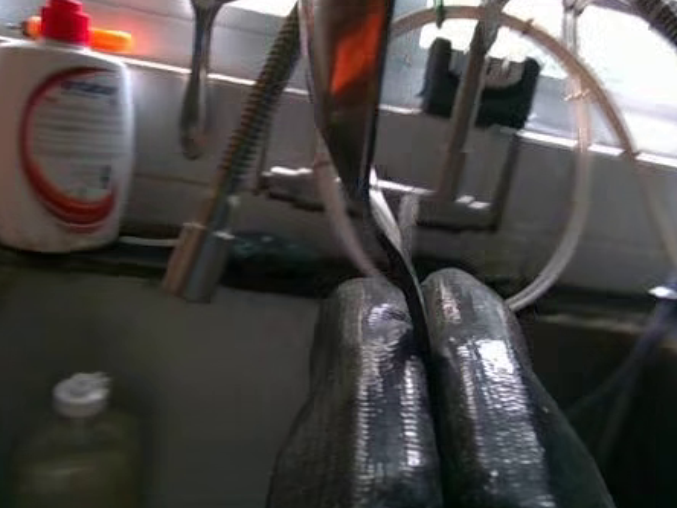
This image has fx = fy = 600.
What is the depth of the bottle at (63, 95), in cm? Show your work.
Real span ≈ 16.3 cm
Edge pixels: (38, 250), (79, 3)
Apparent span = sqrt((79 - 38)^2 + (250 - 3)^2) = 250 px
Distance from the camera = focal length * real span / apparent span = 600 * 16.3 / 250 = 39.1 cm
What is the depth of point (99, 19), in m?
0.461
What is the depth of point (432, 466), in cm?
6.1
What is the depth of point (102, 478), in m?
0.398
